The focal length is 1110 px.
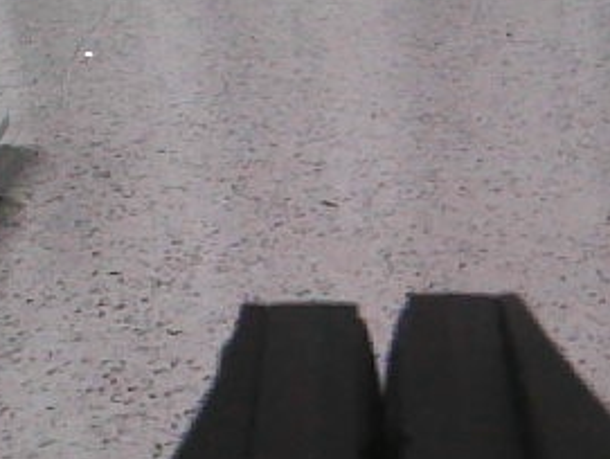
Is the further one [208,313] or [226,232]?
[226,232]

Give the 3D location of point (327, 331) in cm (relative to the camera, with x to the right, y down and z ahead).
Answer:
(0.2, 0.9, 10.1)

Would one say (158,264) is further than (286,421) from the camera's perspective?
Yes

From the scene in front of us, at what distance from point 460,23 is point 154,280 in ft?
0.777

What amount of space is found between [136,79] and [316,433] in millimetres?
406

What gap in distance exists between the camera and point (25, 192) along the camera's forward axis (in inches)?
15.48

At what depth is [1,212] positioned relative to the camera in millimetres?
381

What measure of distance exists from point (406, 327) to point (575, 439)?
2.3 centimetres

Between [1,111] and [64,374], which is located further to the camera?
[1,111]

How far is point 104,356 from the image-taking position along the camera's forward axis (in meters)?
0.303

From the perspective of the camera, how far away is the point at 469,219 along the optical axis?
349 mm

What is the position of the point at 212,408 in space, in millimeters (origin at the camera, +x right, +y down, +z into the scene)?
(-7, 14, 91)

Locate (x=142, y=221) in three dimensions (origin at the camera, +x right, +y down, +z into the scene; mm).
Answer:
(-53, -3, 366)

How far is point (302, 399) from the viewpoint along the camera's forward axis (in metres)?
0.091

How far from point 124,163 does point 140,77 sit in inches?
3.35

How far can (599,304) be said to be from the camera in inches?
11.92

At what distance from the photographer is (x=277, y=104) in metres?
0.443

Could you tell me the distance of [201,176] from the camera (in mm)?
392

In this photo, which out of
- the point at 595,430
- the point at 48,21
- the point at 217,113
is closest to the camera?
the point at 595,430

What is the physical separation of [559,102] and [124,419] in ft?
0.728

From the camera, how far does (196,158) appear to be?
405mm

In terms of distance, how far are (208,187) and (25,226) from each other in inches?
2.38

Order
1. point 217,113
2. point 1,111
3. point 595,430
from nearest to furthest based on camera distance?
point 595,430, point 1,111, point 217,113
